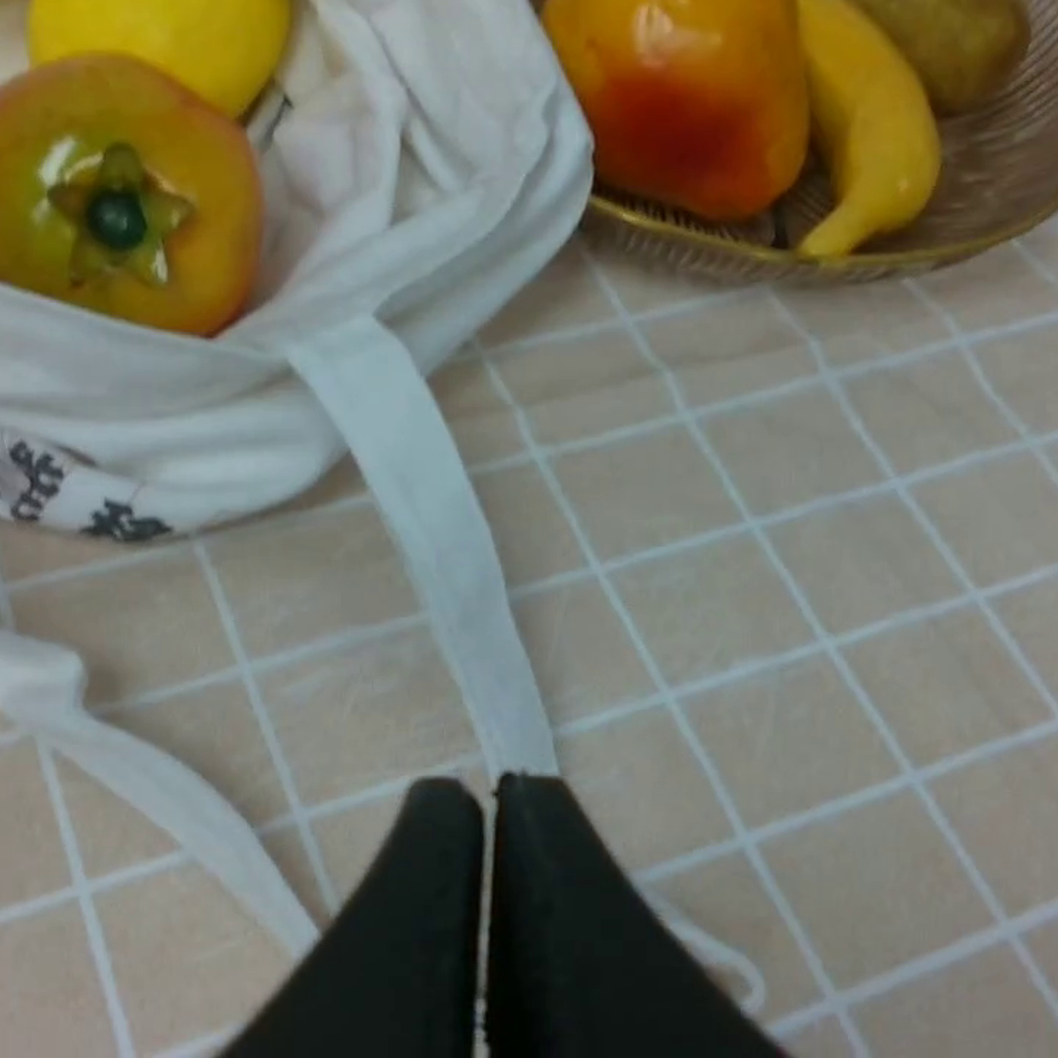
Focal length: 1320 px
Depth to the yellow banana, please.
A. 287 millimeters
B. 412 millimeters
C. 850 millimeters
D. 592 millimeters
B. 412 millimeters

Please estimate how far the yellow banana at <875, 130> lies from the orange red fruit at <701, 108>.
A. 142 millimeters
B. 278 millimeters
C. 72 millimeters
C. 72 millimeters

